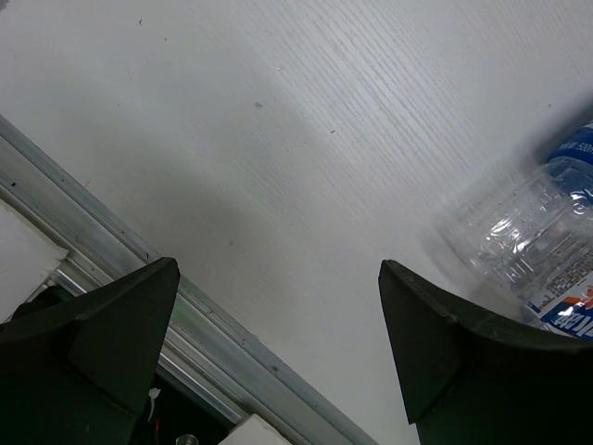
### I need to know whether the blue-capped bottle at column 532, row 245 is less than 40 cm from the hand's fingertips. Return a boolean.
True

